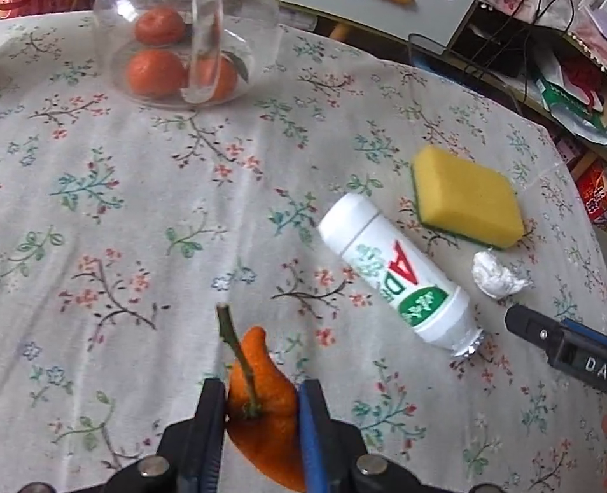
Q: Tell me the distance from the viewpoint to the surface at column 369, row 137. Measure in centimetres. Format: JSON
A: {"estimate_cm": 30.5}
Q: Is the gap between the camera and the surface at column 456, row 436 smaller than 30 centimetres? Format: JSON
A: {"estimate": true}
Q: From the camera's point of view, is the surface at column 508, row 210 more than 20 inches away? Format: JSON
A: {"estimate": false}
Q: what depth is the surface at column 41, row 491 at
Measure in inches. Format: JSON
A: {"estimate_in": 2.1}
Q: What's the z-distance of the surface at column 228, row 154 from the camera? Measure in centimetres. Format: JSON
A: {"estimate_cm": 24.7}
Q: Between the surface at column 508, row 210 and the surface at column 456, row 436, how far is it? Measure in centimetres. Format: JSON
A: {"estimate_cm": 16.9}
